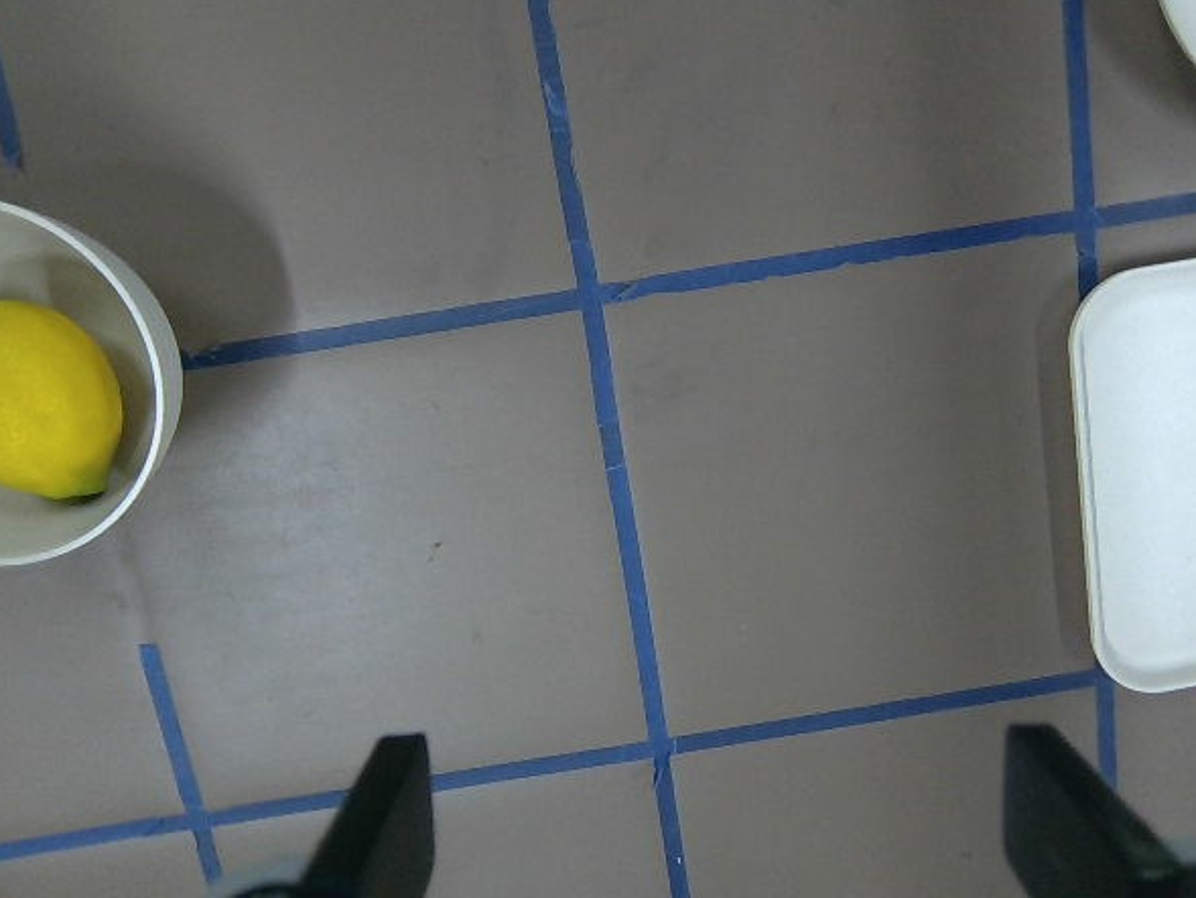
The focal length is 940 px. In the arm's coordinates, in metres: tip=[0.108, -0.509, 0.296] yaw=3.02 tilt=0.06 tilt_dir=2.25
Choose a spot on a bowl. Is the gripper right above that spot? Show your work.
Bowl: pixel (49, 263)
Going straight down, the gripper lands at: (645, 442)
Offset right in the picture ≈ -0.273 m
Offset up in the picture ≈ 0.094 m
Picture right, in the arm's axes = (cos(yaw), sin(yaw)) = (cos(3.02), sin(3.02)) = (-0.993, 0.121)
Picture up, in the arm's axes = (-sin(yaw), cos(yaw)) = (-0.121, -0.993)
Move = offset right · picture right + offset up · picture up = -0.273 · (-0.993, 0.121) + 0.094 · (-0.121, -0.993) = (0.260, -0.126) m
Goal = tip + move = (0.108, -0.509) + (0.260, -0.126) = (0.368, -0.635) m
Length of the move = √(0.260² + (-0.126)²) = 0.289 m
Lined up (within 0.02 m)? 0.289 ≥ 0.02, so no
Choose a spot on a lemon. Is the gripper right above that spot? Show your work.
Lemon: pixel (53, 389)
Going straight down, the gripper lands at: (645, 442)
Offset right in the picture ≈ -0.251 m
Offset up in the picture ≈ 0.040 m
Picture right, in the arm's axes = (cos(yaw), sin(yaw)) = (cos(3.02), sin(3.02)) = (-0.993, 0.121)
Picture up, in the arm's axes = (-sin(yaw), cos(yaw)) = (-0.121, -0.993)
Move = offset right · picture right + offset up · picture up = -0.251 · (-0.993, 0.121) + 0.040 · (-0.121, -0.993) = (0.244, -0.070) m
Goal = tip + move = (0.108, -0.509) + (0.244, -0.070) = (0.352, -0.579) m
Length of the move = √(0.244² + (-0.070)²) = 0.254 m
Lined up (within 0.02 m)? 0.254 ≥ 0.02, so no
